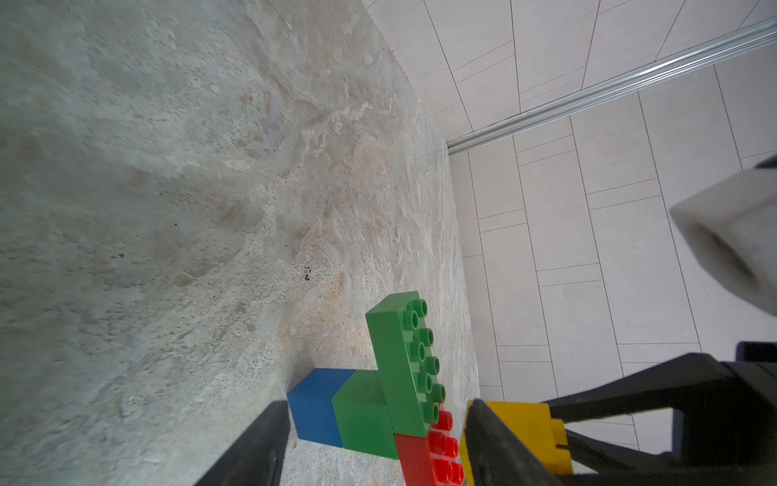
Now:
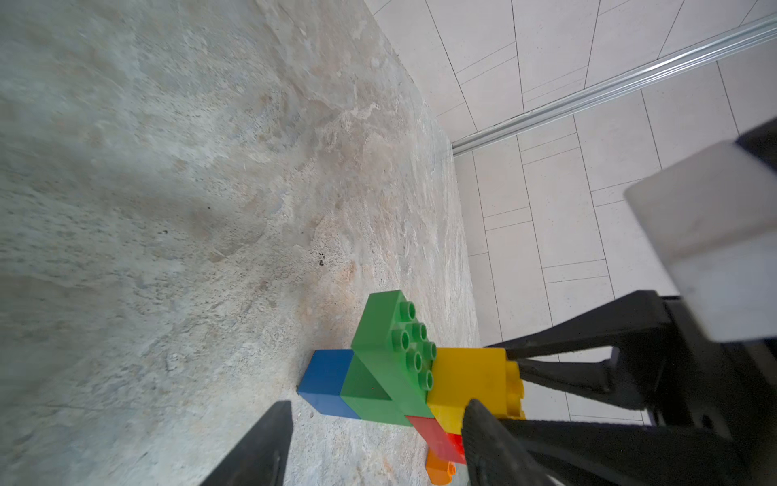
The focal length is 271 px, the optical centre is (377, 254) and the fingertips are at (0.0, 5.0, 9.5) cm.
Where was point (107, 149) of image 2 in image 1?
[45, 161]
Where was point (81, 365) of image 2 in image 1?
[8, 424]
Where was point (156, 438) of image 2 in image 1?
out of view
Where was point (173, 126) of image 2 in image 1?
[132, 132]
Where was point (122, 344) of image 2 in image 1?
[62, 393]
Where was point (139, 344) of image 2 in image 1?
[86, 391]
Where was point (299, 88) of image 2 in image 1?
[284, 87]
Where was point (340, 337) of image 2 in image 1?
[327, 356]
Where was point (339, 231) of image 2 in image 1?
[327, 241]
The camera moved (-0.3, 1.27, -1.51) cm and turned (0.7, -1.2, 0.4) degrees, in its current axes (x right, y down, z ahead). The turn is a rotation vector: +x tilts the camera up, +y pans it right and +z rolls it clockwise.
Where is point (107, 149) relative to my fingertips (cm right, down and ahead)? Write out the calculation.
In image 1: (45, 161)
Lens distortion: small
With the camera's turn undone = (45, 161) rotated by (-0.7, 1.2, -0.4) degrees = (60, 169)
Parallax in x = 60 − 107 = -47 px
Pixels from centre = 60 − 377 = -317 px
Depth = (focal length × move right − pixels from centre × move ahead) ÷ parallax = (271 × (-0.3) − (-317) × (-1.51)) ÷ (-47) = (-81.3 − 478.67) ÷ (-47) = -559.97 ÷ (-47) = 11.9 cm
Right of the camera ≈ -11.8 cm
Down from the camera ≈ -4.4 cm
From the fingertips = (right, down, depth) − fingertips = (-11.8, -4.4, 11.9) − (0.0, 5.0, 9.5) = (-11.8, -9.4, 2.4) cm
If I closed now, would that point be between the fingertips? no
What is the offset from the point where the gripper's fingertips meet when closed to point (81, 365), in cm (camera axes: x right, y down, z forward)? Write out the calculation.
In image 1: (8, 424)
Lens distortion: small
With the camera's turn undone = (8, 424) rotated by (-0.7, 1.2, -0.4) degrees = (22, 426)
Parallax in y = 426 − 365 = 61 px
Pixels from centre = 426 − 254 = 172 px
Depth = (focal length × move down − pixels from centre × move ahead) ÷ parallax = (271 × 1.27 − 172 × (-1.51)) ÷ 61 = (344.17 − (-259.72)) ÷ 61 = 603.89 ÷ 61 = 9.9 cm
Right of the camera ≈ -10.8 cm
Down from the camera ≈ 3.7 cm
From the fingertips = (right, down, depth) − fingertips = (-10.8, 3.7, 9.9) − (0.0, 5.0, 9.5) = (-10.8, -1.3, 0.4) cm
If I closed now, would that point be between the fingertips? no
